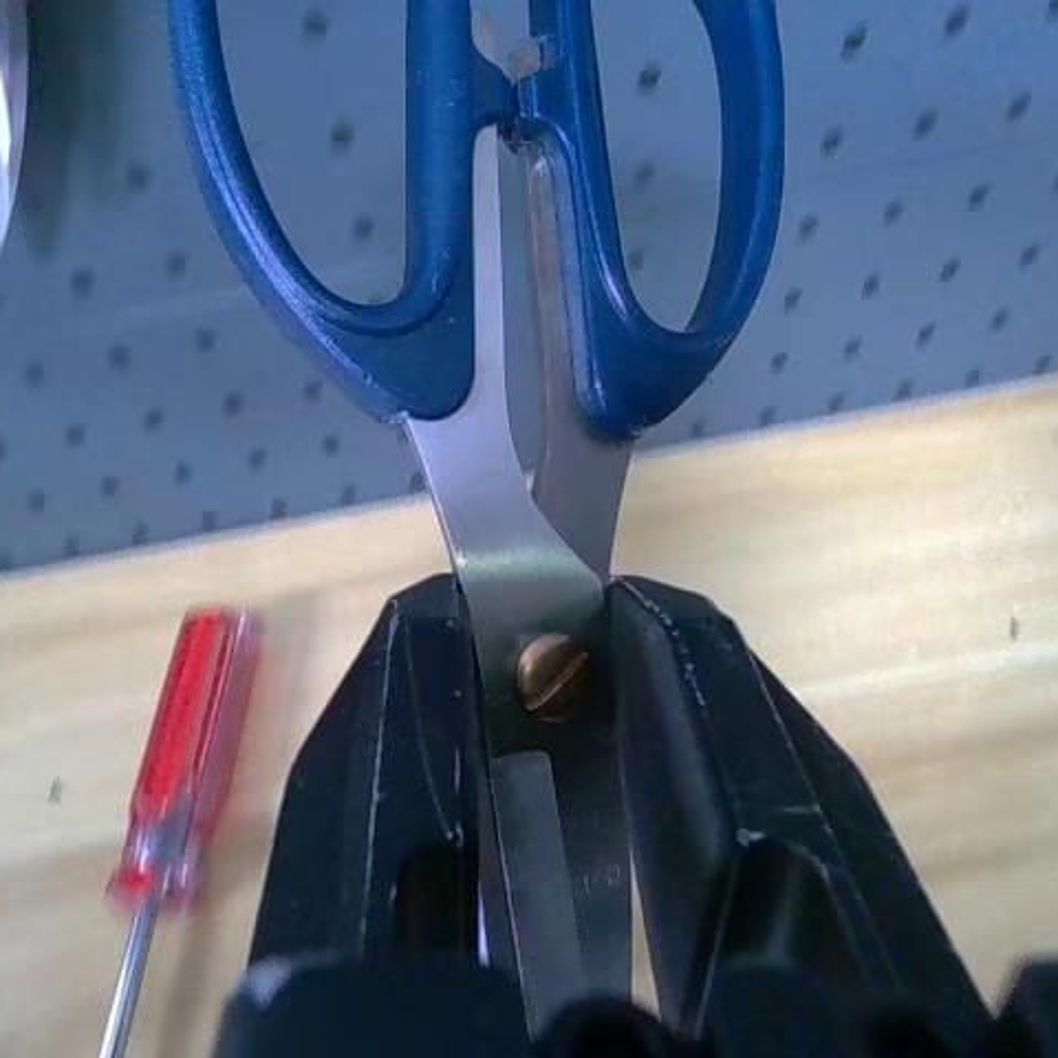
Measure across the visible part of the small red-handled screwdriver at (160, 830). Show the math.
Actual size: about 2.1 cm
Endpoints: (129, 822), (206, 843)
Size in the image = sqrt((206 - 129)^2 + (843 - 822)^2) = 80 px
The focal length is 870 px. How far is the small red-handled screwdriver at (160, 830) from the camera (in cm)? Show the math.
Distance from the camera = focal length * actual size / size in the image = 870 * 2.1 / 80 = 22.8 cm
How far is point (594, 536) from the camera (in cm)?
10.1
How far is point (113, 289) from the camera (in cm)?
22.9
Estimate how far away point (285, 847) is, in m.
0.07
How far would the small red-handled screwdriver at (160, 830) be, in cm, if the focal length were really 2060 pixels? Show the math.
Distance from the camera = focal length * actual size / size in the image = 2060 * 2.1 / 80 = 54.1 cm
